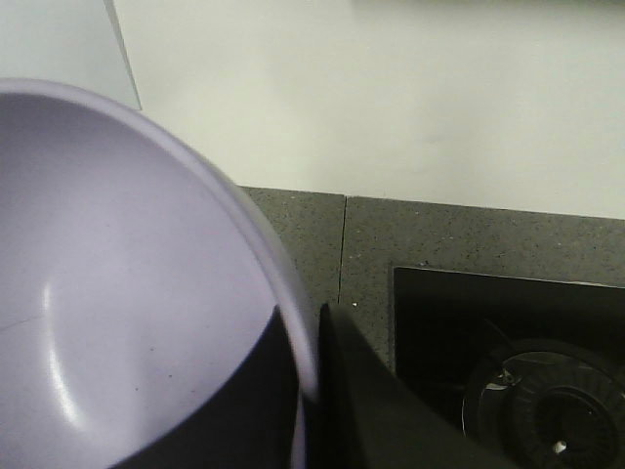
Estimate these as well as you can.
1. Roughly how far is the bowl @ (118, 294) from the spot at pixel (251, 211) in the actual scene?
8.9 cm
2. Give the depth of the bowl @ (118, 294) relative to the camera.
16.5 cm
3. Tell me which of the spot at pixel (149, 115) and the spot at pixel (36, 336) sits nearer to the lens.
the spot at pixel (36, 336)
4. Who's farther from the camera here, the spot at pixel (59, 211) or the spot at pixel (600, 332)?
the spot at pixel (600, 332)
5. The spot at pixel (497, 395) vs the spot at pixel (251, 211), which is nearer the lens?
the spot at pixel (251, 211)
